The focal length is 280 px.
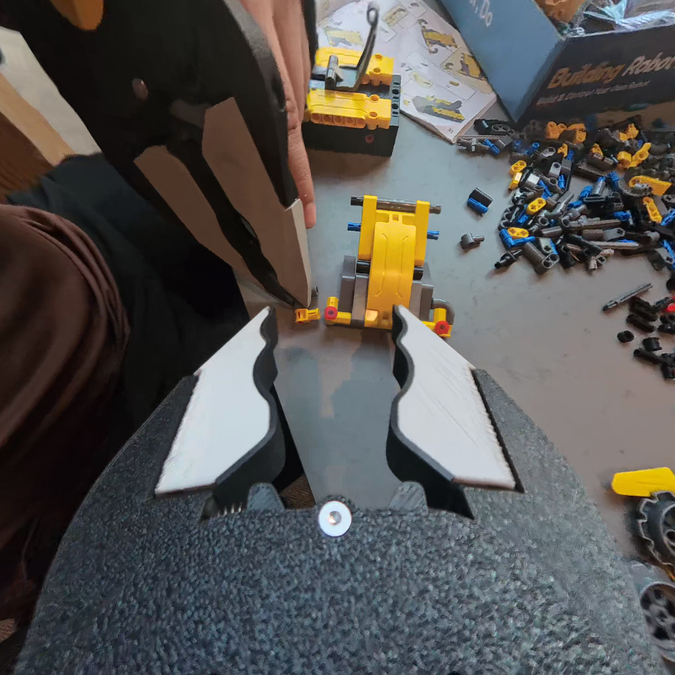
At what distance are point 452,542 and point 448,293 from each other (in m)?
0.170

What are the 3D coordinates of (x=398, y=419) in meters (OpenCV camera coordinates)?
(0.016, 0.022, 0.076)

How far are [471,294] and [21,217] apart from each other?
393mm

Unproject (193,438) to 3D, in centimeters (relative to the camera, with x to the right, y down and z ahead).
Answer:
(-3.6, 2.5, 7.0)

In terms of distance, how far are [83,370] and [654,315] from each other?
0.404 m

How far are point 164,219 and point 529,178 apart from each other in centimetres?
36.3

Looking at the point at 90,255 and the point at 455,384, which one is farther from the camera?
the point at 90,255

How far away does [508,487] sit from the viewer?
61 mm

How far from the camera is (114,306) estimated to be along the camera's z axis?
254mm

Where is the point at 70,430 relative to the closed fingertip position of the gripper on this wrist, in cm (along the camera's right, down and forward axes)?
(-19.7, 8.3, 5.7)

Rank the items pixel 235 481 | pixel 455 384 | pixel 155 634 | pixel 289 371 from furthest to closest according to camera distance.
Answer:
pixel 289 371, pixel 455 384, pixel 235 481, pixel 155 634

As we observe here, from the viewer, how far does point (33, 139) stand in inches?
25.54

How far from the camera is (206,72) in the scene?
3.81 inches

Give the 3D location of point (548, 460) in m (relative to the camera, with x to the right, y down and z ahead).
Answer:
(0.050, 0.029, 0.066)

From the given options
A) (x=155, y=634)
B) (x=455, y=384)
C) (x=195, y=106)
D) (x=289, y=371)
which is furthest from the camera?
(x=289, y=371)

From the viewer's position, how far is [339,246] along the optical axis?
0.659 ft

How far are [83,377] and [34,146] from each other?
0.804 meters

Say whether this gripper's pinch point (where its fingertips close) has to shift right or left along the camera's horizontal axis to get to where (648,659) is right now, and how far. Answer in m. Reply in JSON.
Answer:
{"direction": "right", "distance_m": 0.045}

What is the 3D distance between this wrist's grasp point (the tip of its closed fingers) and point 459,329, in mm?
88

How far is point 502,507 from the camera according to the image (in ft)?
0.189

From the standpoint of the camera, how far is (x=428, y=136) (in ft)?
0.783

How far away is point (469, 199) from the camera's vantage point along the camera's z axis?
0.215 metres

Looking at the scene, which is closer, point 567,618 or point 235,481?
point 567,618

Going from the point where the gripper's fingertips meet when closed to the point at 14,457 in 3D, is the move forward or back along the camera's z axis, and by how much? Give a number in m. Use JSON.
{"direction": "forward", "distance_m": 0.024}

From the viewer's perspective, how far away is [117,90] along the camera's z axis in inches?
4.18

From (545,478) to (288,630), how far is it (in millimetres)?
58

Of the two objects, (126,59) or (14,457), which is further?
(14,457)
